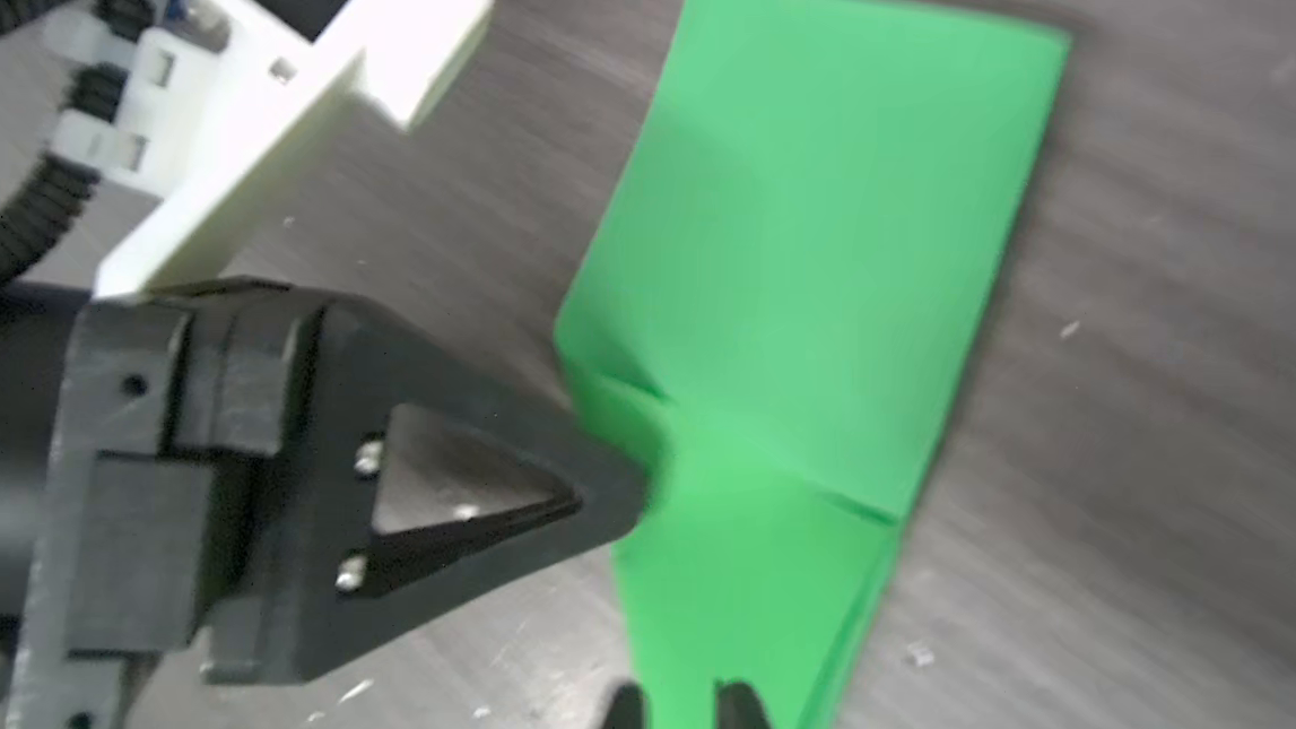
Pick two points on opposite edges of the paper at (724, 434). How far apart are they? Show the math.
Actual size ≈ 9.1 cm
Edges: (567, 376), (915, 505)
Apparent size = √((915 - 567)² + (505 - 376)²) = 371 px
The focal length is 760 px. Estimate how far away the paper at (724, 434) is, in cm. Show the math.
Depth = focal length × actual size / apparent size = 760 × 9.1 / 371 = 18.6 cm
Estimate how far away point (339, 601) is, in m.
0.143
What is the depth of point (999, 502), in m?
0.157
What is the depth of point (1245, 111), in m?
0.152
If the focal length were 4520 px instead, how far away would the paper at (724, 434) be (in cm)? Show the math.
Depth = focal length × actual size / apparent size = 4520 × 9.1 / 371 = 110.9 cm
